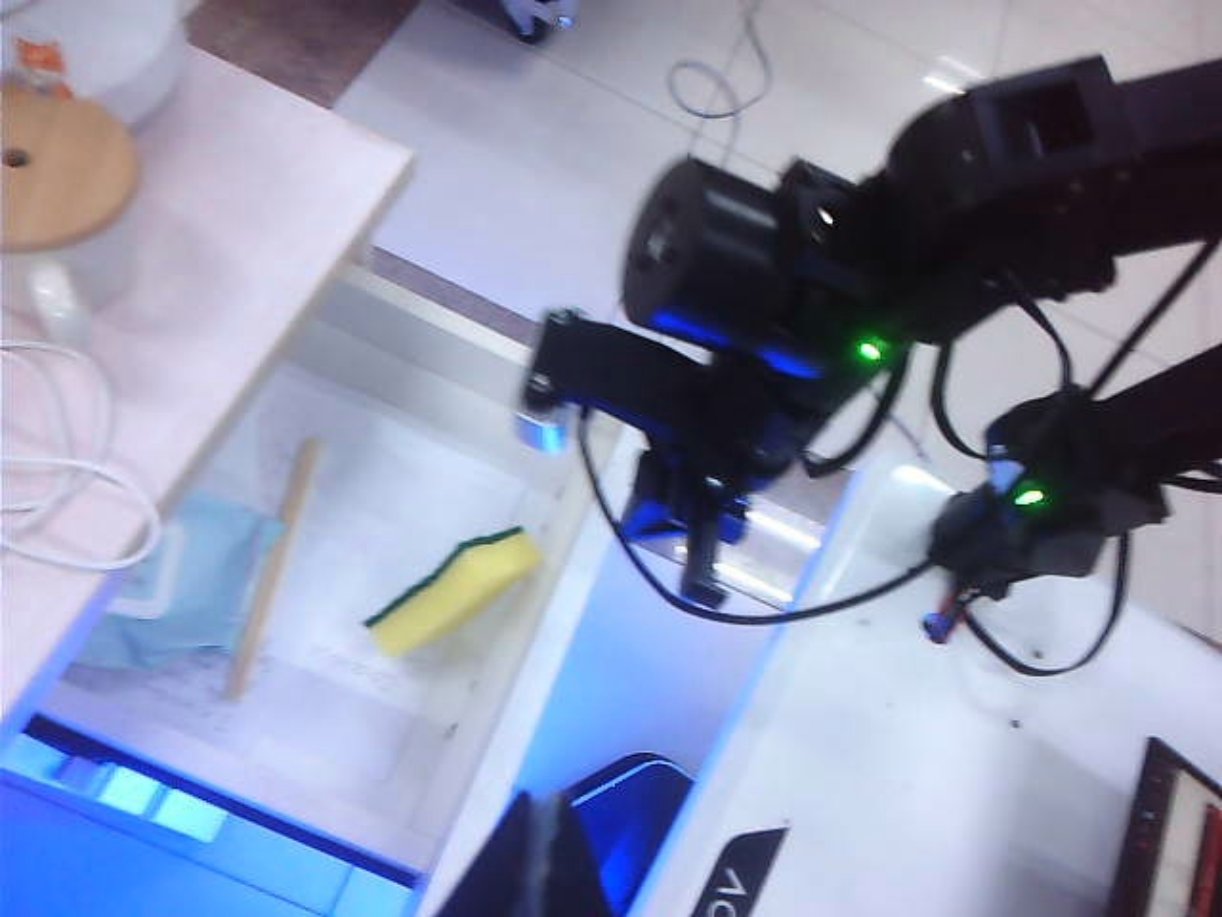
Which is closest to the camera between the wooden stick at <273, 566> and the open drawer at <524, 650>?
That's the open drawer.

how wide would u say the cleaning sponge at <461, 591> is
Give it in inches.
Looks like 1.6 in.

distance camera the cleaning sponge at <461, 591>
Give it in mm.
Maybe 540 mm.

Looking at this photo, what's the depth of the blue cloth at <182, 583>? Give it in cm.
About 56.9 cm.

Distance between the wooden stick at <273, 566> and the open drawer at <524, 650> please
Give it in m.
Somewhere around 0.208 m.

